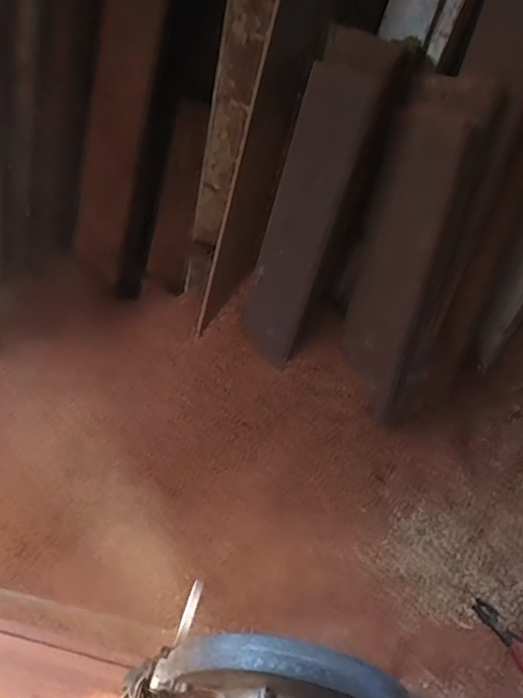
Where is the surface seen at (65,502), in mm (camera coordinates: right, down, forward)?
(-371, 290, 1057)

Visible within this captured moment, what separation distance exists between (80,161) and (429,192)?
68.9cm

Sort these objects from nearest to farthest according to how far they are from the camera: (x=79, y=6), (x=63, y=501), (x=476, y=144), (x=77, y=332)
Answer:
1. (x=476, y=144)
2. (x=79, y=6)
3. (x=63, y=501)
4. (x=77, y=332)

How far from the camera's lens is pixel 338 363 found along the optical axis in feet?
3.510

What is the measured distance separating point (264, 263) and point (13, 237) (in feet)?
1.834

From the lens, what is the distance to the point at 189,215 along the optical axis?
112.3 centimetres

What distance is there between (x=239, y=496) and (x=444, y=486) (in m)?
0.405

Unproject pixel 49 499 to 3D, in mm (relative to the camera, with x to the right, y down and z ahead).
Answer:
(-400, 285, 1055)

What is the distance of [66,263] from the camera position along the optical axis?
48.18 inches

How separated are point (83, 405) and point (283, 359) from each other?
425 millimetres

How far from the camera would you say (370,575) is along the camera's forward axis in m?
1.007

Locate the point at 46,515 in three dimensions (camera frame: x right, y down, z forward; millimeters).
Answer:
(-401, 310, 1042)

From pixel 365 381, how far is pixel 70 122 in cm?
75.5

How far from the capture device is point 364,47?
83.2 centimetres

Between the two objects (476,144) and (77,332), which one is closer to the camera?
(476,144)

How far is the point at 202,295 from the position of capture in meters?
1.126

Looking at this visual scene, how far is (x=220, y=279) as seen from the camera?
1.087 meters

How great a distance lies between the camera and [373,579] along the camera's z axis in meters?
1.004

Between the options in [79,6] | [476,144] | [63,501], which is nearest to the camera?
[476,144]

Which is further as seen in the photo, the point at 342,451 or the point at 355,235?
the point at 342,451

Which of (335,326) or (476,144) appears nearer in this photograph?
(476,144)

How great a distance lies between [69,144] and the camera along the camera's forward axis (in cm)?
111.0

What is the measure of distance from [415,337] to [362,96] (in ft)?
1.410
